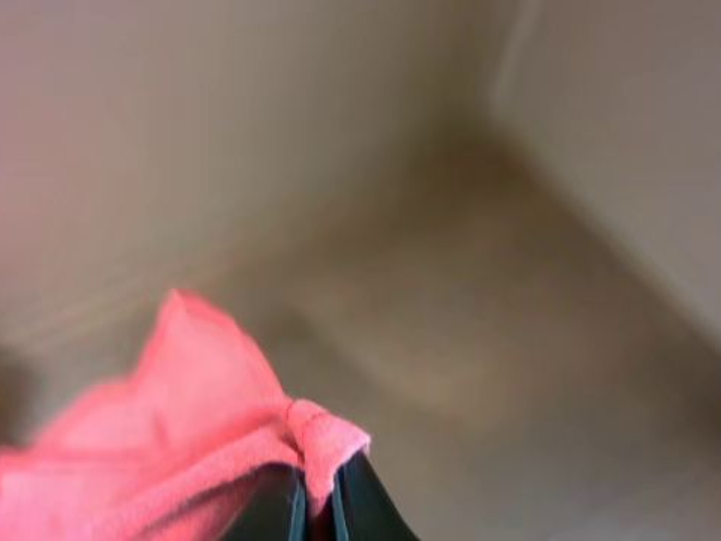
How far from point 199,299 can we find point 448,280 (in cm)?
30.4

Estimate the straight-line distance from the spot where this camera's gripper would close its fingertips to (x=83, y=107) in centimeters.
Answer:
42.6

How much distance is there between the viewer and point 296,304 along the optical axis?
0.581 metres

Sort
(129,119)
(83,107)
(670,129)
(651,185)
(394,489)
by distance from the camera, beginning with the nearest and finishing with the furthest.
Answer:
1. (83,107)
2. (129,119)
3. (394,489)
4. (670,129)
5. (651,185)

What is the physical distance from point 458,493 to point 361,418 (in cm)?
11.9

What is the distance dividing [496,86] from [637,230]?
0.878 feet

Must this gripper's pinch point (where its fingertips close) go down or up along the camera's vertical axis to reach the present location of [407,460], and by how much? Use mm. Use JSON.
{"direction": "down", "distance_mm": 158}

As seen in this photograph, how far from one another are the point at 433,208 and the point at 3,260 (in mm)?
509

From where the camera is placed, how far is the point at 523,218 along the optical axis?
64.3 cm

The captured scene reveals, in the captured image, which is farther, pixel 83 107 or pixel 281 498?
pixel 83 107

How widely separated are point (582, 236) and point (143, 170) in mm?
526

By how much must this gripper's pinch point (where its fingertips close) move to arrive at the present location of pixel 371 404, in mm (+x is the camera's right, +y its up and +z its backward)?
(18, -110, -430)

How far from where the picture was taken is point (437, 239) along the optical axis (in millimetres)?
626

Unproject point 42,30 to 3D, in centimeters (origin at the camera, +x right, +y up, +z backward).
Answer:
(-23.1, 17.5, -33.6)

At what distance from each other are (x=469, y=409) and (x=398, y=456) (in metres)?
0.090

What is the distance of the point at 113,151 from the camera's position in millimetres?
458

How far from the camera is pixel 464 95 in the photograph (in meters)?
0.684

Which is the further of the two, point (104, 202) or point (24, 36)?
point (104, 202)

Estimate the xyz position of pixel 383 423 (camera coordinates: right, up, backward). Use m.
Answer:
(0.024, -0.160, -0.515)

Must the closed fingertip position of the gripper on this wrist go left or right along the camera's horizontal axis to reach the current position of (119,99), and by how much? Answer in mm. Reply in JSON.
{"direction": "left", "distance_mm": 208}

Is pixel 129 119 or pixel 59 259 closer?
pixel 129 119

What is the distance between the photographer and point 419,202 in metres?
0.655

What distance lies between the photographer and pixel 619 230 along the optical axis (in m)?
0.631

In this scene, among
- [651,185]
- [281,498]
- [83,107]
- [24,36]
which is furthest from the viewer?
[651,185]

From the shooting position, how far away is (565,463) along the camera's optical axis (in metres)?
0.498

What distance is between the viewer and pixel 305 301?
1.913 ft

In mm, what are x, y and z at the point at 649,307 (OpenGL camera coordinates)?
(332, -42, -582)
